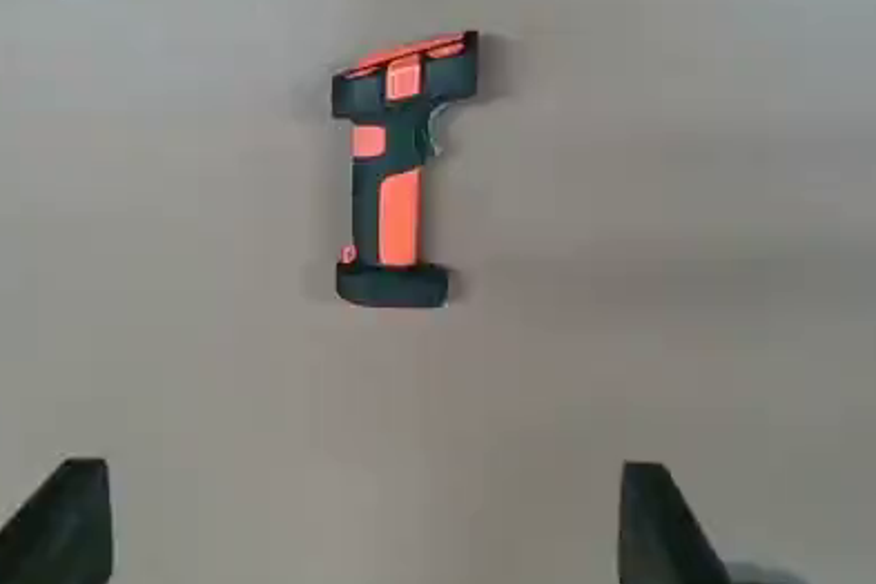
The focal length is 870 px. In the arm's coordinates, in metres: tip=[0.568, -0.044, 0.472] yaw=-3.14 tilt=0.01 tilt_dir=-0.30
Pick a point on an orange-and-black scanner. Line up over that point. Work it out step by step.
Orange-and-black scanner: at (391, 92)
Where the gripper would land: (420, 190)
Error right in the picture ≈ -0.017 m
Error up in the picture ≈ 0.066 m
Picture right, in the arm's axes = (cos(yaw), sin(yaw)) = (cos(-3.14), sin(-3.14)) = (-1.000, -0.002)
Picture up, in the arm's axes = (-sin(yaw), cos(yaw)) = (0.002, -1.000)
Move = error right × picture right + error up × picture up = -0.017 × (-1.000, -0.002) + 0.066 × (0.002, -1.000) = (0.017, -0.066) m
New position = tip + move = (0.568, -0.044) + (0.017, -0.066) = (0.585, -0.110) m
Length of the move = √(0.017² + (-0.066)²) = 0.068 m
Lined up before moving (within 0.02 m)? 0.068 ≥ 0.02, so no
